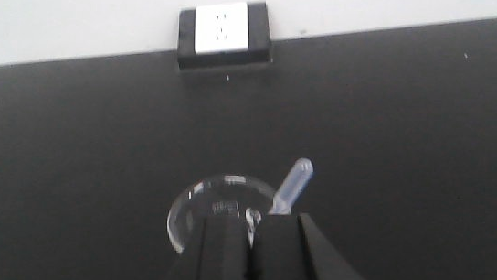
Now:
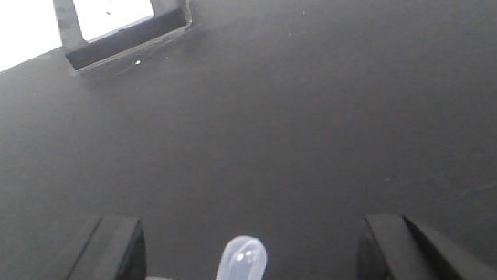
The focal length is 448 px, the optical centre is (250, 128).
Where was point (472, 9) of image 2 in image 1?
[469, 111]
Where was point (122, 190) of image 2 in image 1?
[202, 156]
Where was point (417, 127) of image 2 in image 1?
[405, 171]
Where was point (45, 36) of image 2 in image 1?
[163, 39]
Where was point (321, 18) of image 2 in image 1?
[366, 86]
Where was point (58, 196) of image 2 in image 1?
[157, 147]
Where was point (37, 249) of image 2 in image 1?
[139, 174]
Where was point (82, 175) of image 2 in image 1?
[175, 139]
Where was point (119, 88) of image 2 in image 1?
[210, 91]
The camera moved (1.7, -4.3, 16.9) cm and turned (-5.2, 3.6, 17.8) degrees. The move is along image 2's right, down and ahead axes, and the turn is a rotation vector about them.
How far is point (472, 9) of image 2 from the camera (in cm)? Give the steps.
In image 1: (469, 111)
Lens distortion: small
Corrected for the turn = (469, 111) rotated by (5.2, -3.6, -17.8) degrees = (417, 10)
Parallax in x = 417 - 472 = -55 px
Pixels from centre = 417 - 250 = 167 px
Depth = (focal length × move right - pixels from centre × move ahead) / parallax = (448 × 1.7 - 167 × 16.9) / (-55) = (761.6 - 2822.3) / (-55) = -2060.7 / (-55) = 37.5 cm
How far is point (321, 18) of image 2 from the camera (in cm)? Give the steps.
In image 1: (366, 86)
Lens distortion: small
Corrected for the turn = (366, 86) rotated by (5.2, -3.6, -17.8) degrees = (314, 17)
Parallax in x = 314 - 321 = -7 px, too small to triangulate
Depth by eye ≈ 43.9 cm
